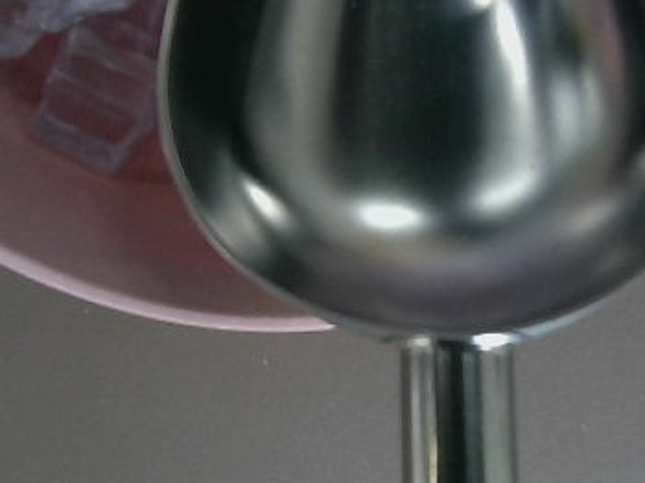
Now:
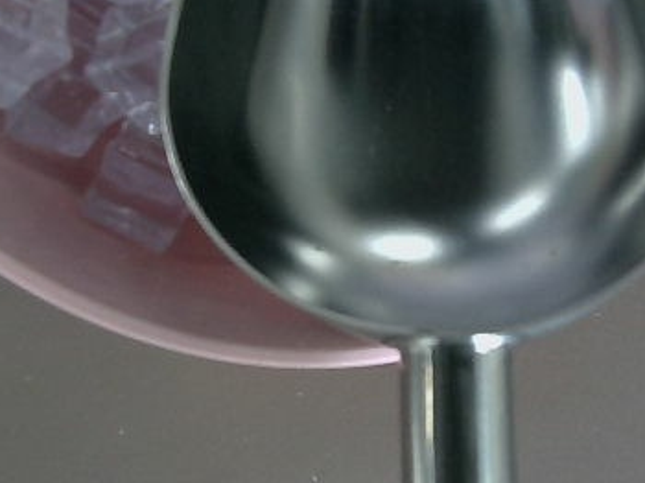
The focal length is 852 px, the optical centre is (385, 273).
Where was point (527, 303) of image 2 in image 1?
moved
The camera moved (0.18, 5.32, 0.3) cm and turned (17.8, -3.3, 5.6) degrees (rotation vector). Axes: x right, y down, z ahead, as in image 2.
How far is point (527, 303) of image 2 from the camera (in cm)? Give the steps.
In image 1: it moved, so can't triangulate
Estimated depth ≈ 12.5 cm
